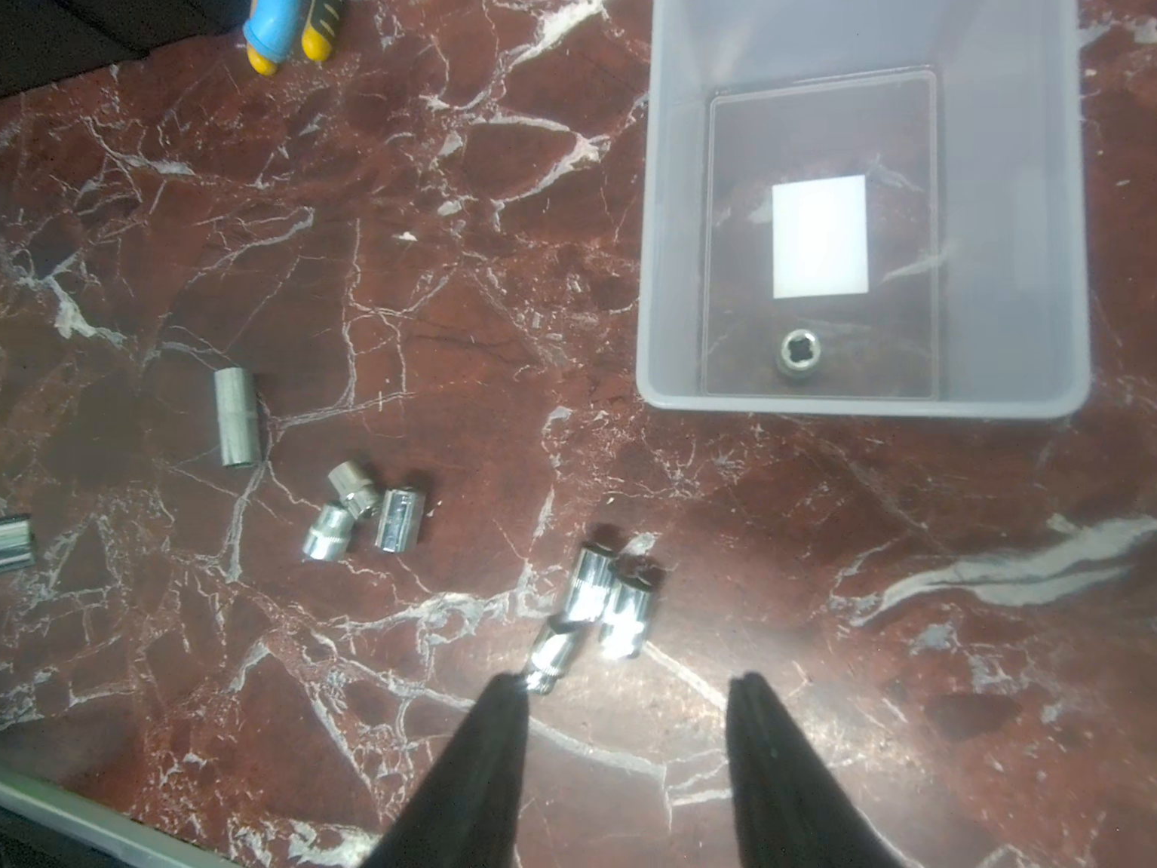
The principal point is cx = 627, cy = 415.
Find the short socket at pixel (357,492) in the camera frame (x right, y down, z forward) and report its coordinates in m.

[-0.124, 0.036, 0.239]

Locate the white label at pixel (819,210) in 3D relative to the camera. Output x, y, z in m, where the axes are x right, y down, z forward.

[0.080, -0.076, 0.207]

